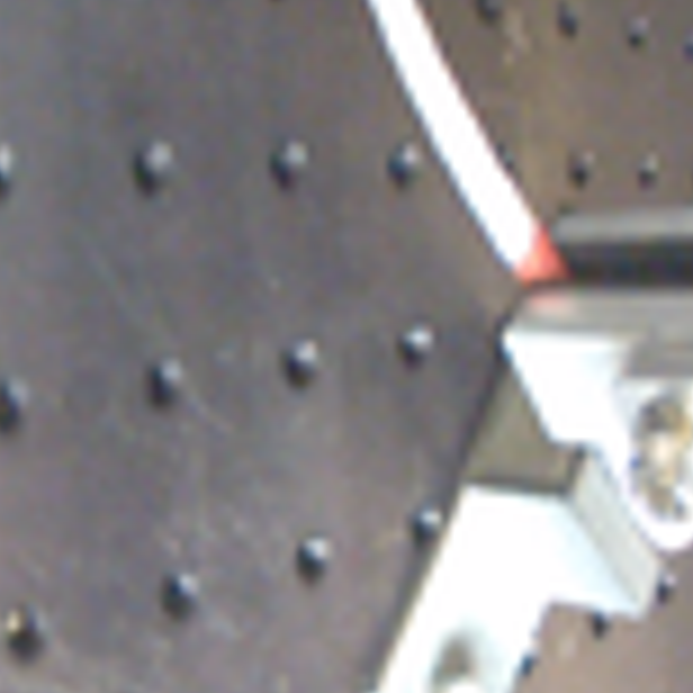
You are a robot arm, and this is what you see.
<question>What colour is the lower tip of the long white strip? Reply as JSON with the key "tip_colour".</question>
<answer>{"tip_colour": "red"}</answer>
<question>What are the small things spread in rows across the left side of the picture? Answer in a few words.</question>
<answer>small raised bumps</answer>
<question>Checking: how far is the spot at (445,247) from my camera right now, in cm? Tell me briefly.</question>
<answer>Approximately 17.1 cm.</answer>
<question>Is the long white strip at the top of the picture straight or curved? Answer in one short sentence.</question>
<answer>The white strip is slightly curved.</answer>
